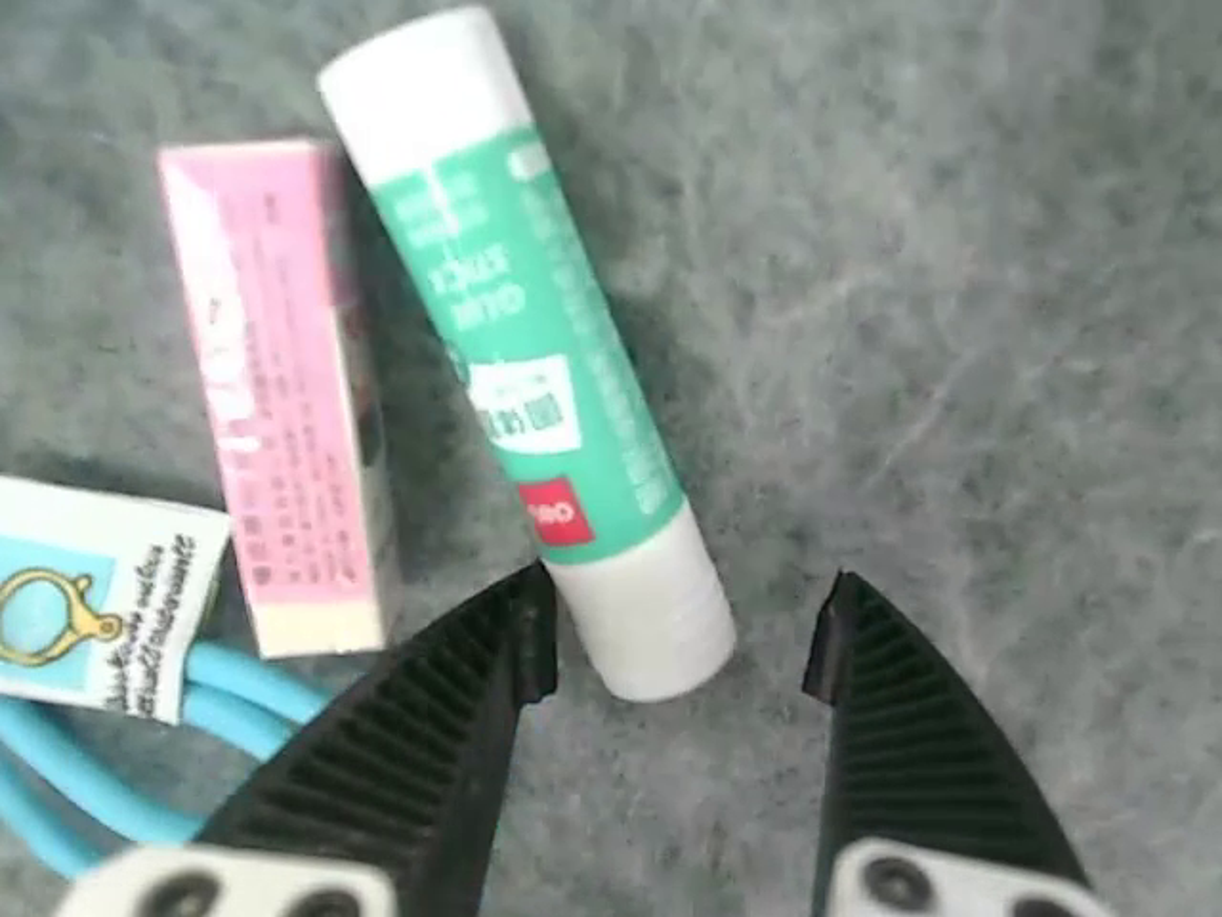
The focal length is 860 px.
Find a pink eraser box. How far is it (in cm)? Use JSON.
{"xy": [289, 383], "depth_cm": 9.4}
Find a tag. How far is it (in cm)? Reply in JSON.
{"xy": [96, 595], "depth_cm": 10.8}
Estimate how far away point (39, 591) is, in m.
0.107
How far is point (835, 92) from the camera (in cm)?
10.7
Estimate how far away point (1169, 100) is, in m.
0.112
